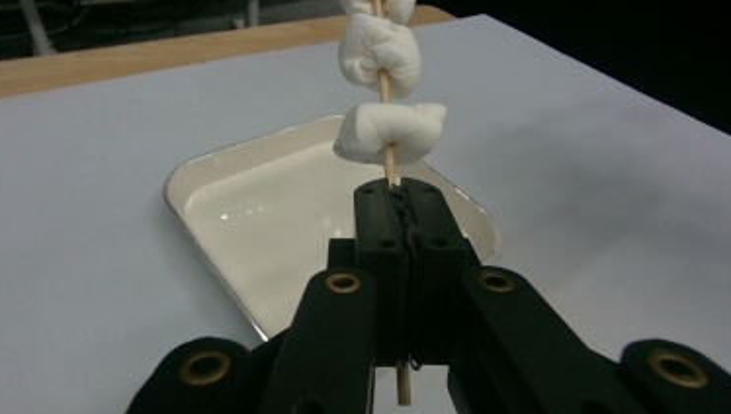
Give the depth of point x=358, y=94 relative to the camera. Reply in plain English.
From the viewpoint of this photo, point x=358, y=94 is 370mm away.

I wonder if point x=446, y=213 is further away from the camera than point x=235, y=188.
no

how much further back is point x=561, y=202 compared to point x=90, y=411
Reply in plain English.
The depth offset of point x=561, y=202 relative to point x=90, y=411 is 147mm.

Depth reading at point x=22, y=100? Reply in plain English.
The camera is separated from point x=22, y=100 by 288mm.

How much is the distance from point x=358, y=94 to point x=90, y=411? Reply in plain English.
The 3D distance between point x=358, y=94 and point x=90, y=411 comes to 292mm.

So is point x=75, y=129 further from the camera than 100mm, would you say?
yes

